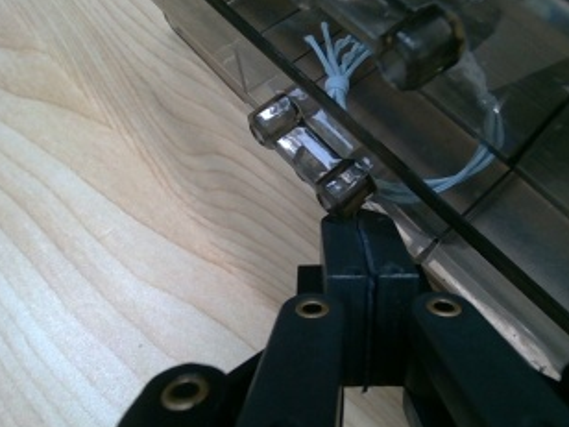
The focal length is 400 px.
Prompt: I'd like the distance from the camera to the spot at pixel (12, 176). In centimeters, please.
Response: I'd estimate 17 cm.

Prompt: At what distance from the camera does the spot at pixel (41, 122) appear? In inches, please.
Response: The camera is 7 in from the spot at pixel (41, 122).

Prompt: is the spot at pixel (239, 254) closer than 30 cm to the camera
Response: yes

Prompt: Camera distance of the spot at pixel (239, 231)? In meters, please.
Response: The camera is 0.15 m from the spot at pixel (239, 231).

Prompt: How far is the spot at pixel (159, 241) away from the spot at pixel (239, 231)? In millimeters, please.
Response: Close to 29 mm.

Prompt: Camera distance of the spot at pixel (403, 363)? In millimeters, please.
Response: Depth: 75 mm.

